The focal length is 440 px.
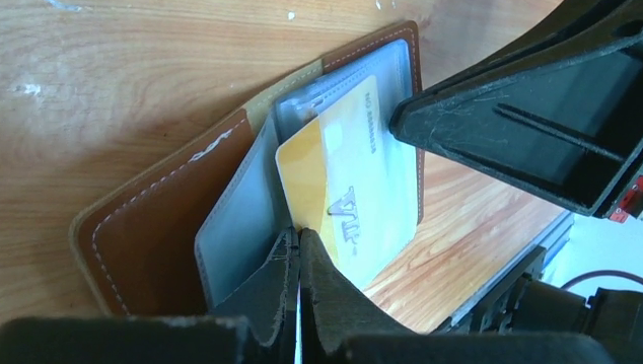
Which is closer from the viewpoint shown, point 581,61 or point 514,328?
point 581,61

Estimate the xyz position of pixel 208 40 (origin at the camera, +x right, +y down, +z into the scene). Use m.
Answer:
(-0.031, -0.038, 0.117)

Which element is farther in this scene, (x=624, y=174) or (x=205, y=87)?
(x=624, y=174)

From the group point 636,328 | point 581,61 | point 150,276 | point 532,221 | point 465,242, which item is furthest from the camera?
point 532,221

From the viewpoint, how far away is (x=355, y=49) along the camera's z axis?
0.16 m

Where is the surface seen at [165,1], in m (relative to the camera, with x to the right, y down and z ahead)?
(-0.038, -0.044, 0.105)

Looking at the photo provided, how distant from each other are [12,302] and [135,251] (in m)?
0.03

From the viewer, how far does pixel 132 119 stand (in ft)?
0.35

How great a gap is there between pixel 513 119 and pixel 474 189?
6.10 inches

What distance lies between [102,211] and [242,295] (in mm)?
42

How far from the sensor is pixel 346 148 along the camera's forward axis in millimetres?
157

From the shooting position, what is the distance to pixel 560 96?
160 mm

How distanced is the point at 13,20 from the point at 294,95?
7.6cm

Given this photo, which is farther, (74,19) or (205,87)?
(205,87)

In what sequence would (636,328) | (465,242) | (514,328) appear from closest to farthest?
(465,242)
(636,328)
(514,328)

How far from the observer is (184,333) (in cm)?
3.2

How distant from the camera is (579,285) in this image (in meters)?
0.69

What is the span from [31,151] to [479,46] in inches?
9.21

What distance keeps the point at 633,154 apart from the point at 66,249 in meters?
0.18

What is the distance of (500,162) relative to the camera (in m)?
0.17

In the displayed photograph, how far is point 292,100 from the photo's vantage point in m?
0.14

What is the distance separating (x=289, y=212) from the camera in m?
0.15

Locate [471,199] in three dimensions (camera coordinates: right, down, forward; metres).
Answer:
(0.104, 0.012, 0.311)
